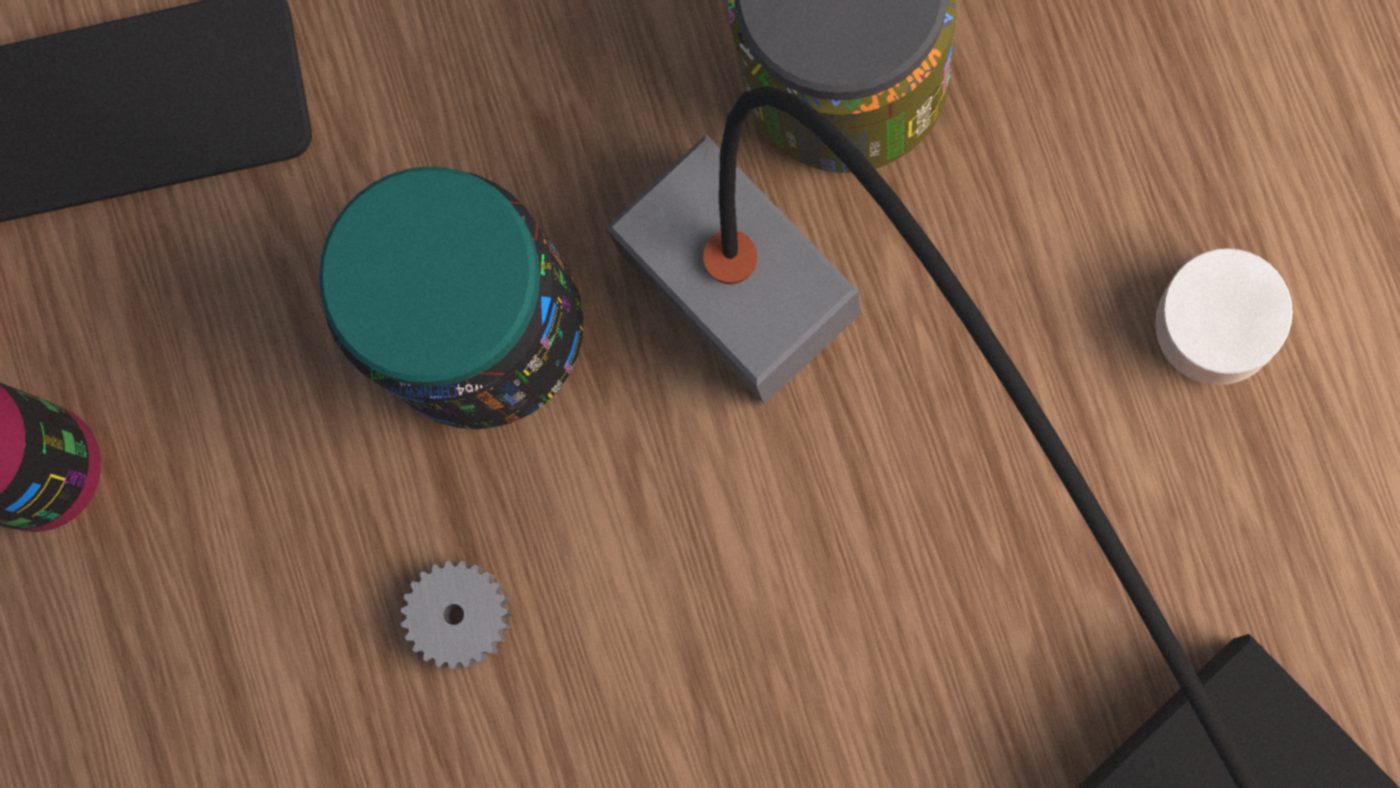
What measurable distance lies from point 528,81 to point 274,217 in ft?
0.388

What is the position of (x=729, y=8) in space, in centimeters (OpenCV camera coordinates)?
(1.1, -14.2, 88.7)

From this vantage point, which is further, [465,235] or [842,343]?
[842,343]

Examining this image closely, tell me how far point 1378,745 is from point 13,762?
0.538 meters

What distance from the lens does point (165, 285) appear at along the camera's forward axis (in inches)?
39.06

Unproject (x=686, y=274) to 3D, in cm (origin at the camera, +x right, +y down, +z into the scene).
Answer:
(-0.5, -4.5, 91.9)

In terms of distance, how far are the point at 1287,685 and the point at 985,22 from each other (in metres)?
0.292

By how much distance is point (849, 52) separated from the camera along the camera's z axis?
0.861m

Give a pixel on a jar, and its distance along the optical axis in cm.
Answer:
(451,297), 86.2 cm

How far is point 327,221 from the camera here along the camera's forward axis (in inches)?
38.99

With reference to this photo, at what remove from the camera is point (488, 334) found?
859 millimetres

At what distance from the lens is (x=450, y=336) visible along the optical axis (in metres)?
0.860

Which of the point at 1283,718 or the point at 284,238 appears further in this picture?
the point at 284,238

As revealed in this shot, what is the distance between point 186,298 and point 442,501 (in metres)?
0.137

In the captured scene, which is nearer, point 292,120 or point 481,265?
point 481,265

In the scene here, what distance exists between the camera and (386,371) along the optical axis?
861mm

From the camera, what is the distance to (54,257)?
3.273 feet

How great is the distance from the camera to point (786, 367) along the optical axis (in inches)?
36.64
